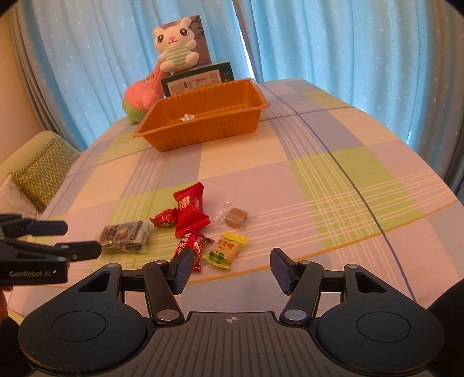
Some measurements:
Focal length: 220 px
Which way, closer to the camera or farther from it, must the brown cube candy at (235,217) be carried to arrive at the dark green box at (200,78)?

farther

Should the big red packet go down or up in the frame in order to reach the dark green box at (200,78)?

up

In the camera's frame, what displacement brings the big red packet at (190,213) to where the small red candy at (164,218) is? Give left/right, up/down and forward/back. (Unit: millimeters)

left: 36, down: 8, forward: 11

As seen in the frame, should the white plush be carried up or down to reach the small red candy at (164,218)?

down

